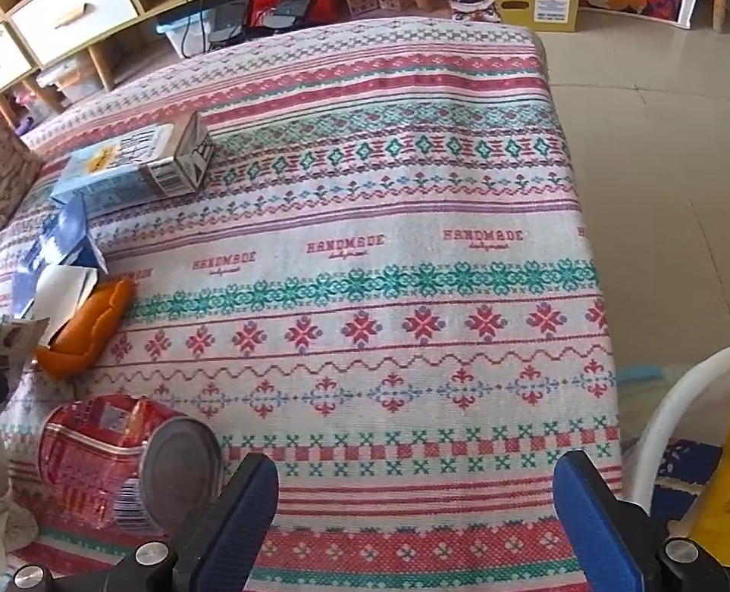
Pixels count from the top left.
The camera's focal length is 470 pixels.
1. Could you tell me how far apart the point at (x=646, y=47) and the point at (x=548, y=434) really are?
101cm
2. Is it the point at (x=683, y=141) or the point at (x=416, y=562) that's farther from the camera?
The point at (x=683, y=141)
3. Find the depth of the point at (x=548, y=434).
18cm
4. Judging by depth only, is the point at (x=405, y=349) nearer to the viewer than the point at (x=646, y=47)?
Yes
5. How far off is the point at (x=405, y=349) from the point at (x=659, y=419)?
12cm
